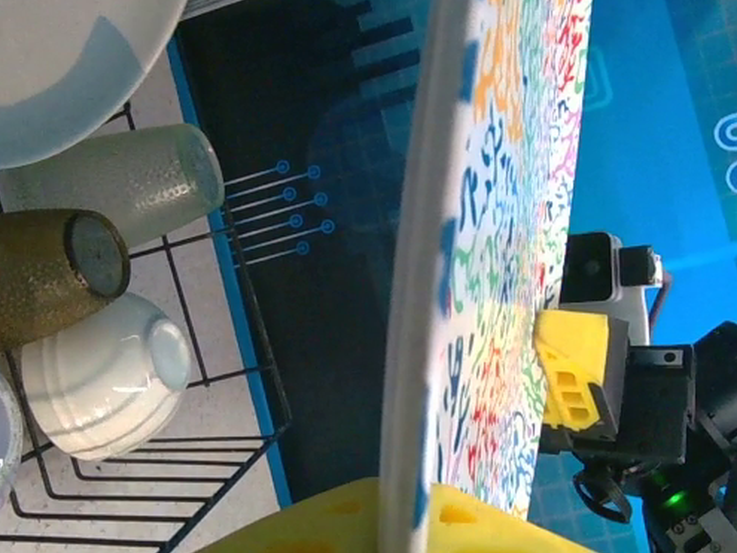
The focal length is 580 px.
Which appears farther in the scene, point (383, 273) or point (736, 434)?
point (383, 273)

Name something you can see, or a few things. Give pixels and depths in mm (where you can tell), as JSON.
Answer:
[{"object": "brown cup", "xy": [20, 275], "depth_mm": 288}, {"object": "clear glass", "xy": [140, 185]}]

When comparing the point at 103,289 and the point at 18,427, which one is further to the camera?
the point at 103,289

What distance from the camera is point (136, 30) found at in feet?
0.762

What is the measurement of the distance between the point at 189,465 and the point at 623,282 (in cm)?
40.7

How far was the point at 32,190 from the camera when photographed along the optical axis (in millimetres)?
368

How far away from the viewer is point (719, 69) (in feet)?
2.208

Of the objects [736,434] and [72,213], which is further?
[736,434]

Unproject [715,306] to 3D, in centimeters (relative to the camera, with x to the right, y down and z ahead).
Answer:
(41.2, 3.5, 66.6)

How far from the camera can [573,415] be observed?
272mm

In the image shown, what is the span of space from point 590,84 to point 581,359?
1.820 ft

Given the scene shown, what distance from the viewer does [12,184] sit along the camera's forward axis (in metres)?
0.374

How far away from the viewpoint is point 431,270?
0.058 metres

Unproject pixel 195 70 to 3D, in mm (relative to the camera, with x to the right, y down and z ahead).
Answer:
(-232, -276, 800)

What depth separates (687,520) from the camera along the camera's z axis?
33.0cm

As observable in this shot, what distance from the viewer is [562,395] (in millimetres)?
268

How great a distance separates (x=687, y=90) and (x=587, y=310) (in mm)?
491

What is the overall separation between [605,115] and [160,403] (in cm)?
60.0
